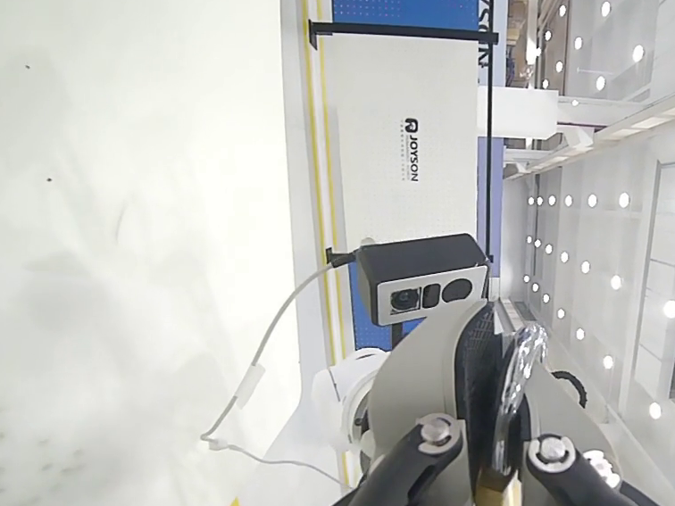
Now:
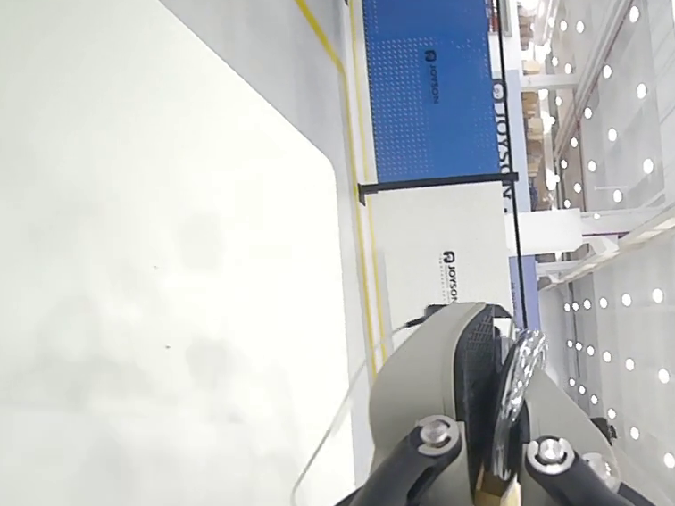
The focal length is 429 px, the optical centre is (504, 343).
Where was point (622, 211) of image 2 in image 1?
[603, 101]
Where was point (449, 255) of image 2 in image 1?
[412, 123]
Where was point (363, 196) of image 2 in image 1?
[315, 37]
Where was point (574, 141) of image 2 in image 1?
[562, 9]
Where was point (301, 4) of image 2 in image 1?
out of view
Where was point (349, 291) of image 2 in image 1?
[295, 152]
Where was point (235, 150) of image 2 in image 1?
out of view
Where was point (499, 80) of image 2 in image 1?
out of view
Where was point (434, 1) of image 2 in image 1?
out of view
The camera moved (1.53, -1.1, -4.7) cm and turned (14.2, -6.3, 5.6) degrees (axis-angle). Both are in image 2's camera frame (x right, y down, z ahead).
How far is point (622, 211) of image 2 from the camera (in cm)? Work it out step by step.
In image 1: (603, 101)
Lens distortion: small
Without the rotation = (603, 101) rotated by (-14.2, 6.3, -5.6) degrees = (624, 212)
Shift in x = 624 - 622 = 2 px, too small to triangulate
Depth ≈ 799.0 cm
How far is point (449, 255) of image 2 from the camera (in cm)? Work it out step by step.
In image 1: (412, 123)
Lens distortion: small
Without the rotation = (412, 123) rotated by (-14.2, 6.3, -5.6) degrees = (452, 253)
Shift in x = 452 - 449 = 3 px, too small to triangulate
Depth ≈ 327.3 cm
